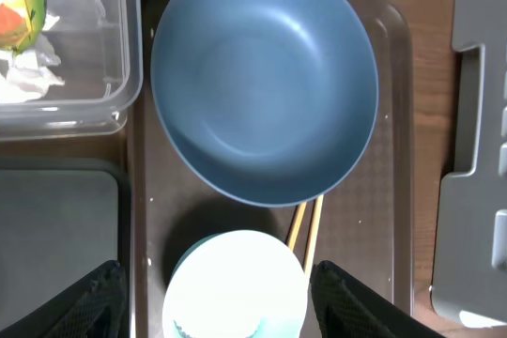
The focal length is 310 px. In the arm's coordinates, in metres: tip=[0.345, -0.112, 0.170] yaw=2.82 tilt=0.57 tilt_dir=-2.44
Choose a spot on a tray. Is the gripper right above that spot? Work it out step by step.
Tray: at (182, 212)
Going straight down, the gripper lands at: (150, 213)
Offset right in the picture: about 0.028 m
Offset up in the picture: about 0.000 m
Picture right, in the arm's axes = (cos(yaw), sin(yaw)) = (cos(2.82), sin(2.82)) = (-0.949, 0.316)
Picture up, in the arm's axes = (-sin(yaw), cos(yaw)) = (-0.316, -0.949)
Move = offset right * picture right + offset up * picture up = 0.028 * (-0.949, 0.316) + 0.000 * (-0.316, -0.949) = (-0.027, 0.009) m
Goal = tip + move = (0.345, -0.112) + (-0.027, 0.009) = (0.318, -0.103) m
Distance to move = sqrt((-0.027)^2 + 0.009^2) = 0.028 m
Lined up (within 0.02 m)? 0.028 >= 0.02, so no
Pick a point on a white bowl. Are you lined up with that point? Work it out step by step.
White bowl: at (237, 291)
Going straight down, the gripper lands at: (150, 213)
Offset right in the picture: about 0.078 m
Offset up in the picture: about -0.073 m
Picture right, in the arm's axes = (cos(yaw), sin(yaw)) = (cos(2.82), sin(2.82)) = (-0.949, 0.316)
Picture up, in the arm's axes = (-sin(yaw), cos(yaw)) = (-0.316, -0.949)
Move = offset right * picture right + offset up * picture up = 0.078 * (-0.949, 0.316) + (-0.073) * (-0.316, -0.949) = (-0.051, 0.094) m
Goal = tip + move = (0.345, -0.112) + (-0.051, 0.094) = (0.294, -0.018) m
Distance to move = sqrt((-0.051)^2 + 0.094^2) = 0.107 m
Lined up (within 0.02 m)? 0.107 >= 0.02, so no
